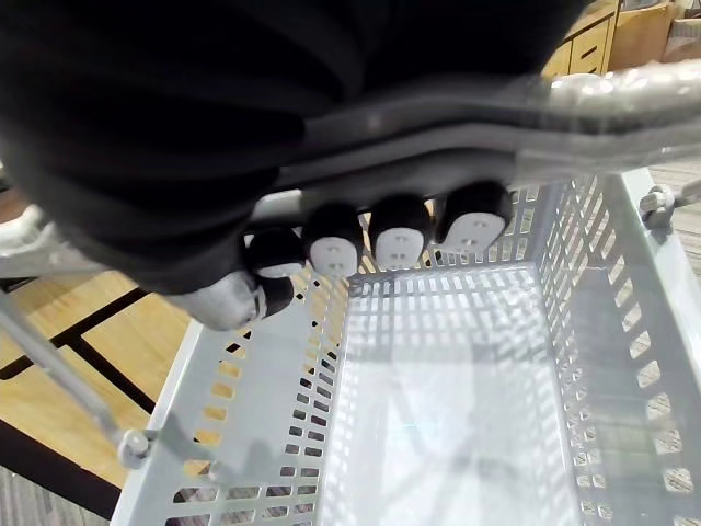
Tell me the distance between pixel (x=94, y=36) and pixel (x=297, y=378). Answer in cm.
approximately 29.3 centimetres
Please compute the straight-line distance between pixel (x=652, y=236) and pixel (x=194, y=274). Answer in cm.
approximately 20.4 centimetres
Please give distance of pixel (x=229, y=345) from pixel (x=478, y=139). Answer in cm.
approximately 21.0 centimetres
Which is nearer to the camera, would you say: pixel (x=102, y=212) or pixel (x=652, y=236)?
pixel (x=102, y=212)
